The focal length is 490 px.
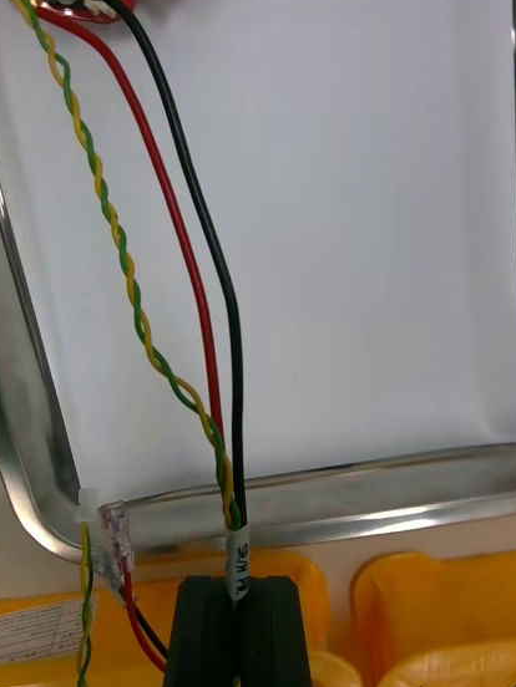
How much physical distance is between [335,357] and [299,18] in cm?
13.6

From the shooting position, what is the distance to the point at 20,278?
20.8cm

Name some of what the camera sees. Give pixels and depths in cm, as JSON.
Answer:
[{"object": "metal tray", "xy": [325, 513], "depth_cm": 21.5}]

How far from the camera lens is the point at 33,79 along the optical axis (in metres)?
0.19

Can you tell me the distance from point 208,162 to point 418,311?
0.11 metres

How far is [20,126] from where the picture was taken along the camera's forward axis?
0.19 metres

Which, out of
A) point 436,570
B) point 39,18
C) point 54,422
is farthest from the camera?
point 436,570

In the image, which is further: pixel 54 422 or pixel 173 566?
pixel 173 566

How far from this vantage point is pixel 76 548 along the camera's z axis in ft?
0.70

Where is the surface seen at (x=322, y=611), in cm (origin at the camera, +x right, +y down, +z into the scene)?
(3.1, 13.0, 23.5)

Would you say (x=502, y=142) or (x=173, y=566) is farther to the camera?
(x=173, y=566)

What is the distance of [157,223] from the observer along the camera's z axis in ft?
0.67

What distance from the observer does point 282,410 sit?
22.9 cm

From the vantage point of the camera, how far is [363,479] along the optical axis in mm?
228

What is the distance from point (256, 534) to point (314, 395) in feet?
0.22

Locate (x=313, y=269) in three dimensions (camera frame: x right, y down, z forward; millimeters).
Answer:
(24, -32, 213)

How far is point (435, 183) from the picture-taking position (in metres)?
0.21

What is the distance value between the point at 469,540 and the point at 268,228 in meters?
0.19
